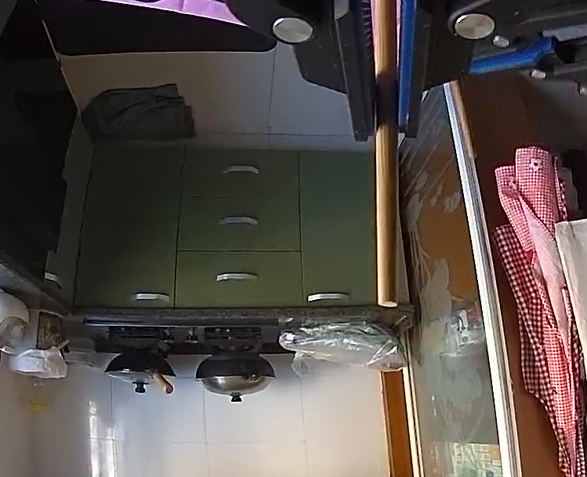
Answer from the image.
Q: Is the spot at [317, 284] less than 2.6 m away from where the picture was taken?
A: Yes
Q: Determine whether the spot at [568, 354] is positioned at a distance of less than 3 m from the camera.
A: Yes
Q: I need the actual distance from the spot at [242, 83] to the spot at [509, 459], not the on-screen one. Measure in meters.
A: 1.51 m
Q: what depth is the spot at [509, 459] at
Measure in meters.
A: 1.02 m
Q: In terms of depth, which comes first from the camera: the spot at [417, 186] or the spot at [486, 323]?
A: The spot at [486, 323]
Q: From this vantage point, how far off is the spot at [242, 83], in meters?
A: 1.73 m
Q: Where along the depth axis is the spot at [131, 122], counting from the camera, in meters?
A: 1.87 m
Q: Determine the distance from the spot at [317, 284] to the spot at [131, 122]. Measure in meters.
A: 1.00 m
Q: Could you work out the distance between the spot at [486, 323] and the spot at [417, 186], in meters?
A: 0.75 m
